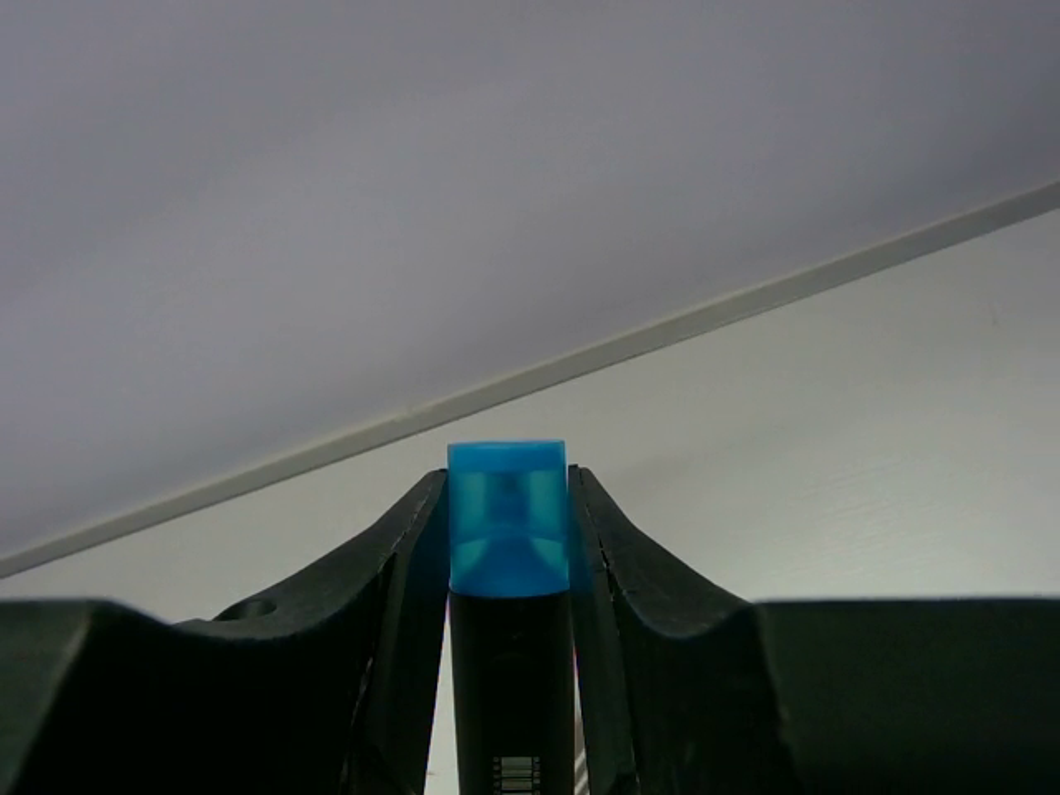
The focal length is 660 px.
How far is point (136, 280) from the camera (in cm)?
44.5
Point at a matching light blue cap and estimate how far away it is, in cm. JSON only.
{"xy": [509, 509], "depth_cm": 13.9}
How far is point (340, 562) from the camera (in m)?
0.09
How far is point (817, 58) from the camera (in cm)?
36.8
